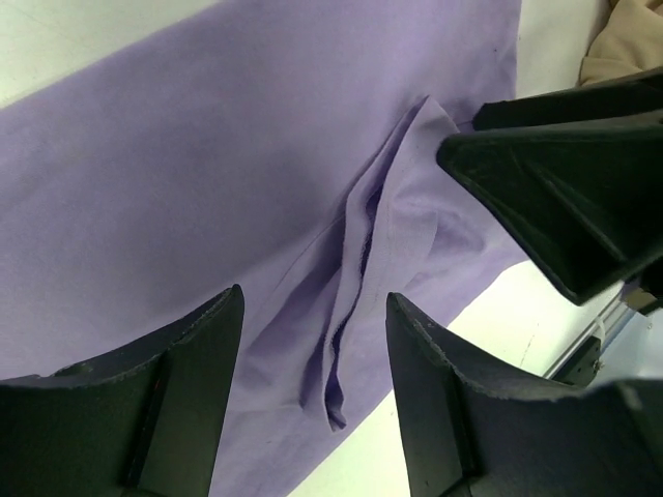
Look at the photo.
Q: The point at x=143, y=169 and the point at x=497, y=303: distance (centimeters)?
A: ~28.8 centimeters
Q: The point at x=482, y=70 and the point at x=440, y=71: distance (centimeters)?
A: ~2.7 centimeters
Q: The point at x=584, y=189 and the point at x=356, y=94: distance (centimeters)?
A: ~10.7 centimeters
Q: For my depth test, please say which of the point at x=482, y=70 and the point at x=584, y=189 is the farther object.
A: The point at x=482, y=70
Q: Between the point at x=497, y=303 and the point at x=262, y=422, which is further from where the shot was taken?
A: The point at x=497, y=303
Q: Quick one: depth of the point at x=440, y=71 (centimeters)?
A: ~20.7 centimeters
Q: The point at x=143, y=169 — depth (centimeters)?
A: ~14.3 centimeters
Q: How far is the point at x=356, y=94 from where the picture was taken (centimeters)?
A: ~19.2 centimeters
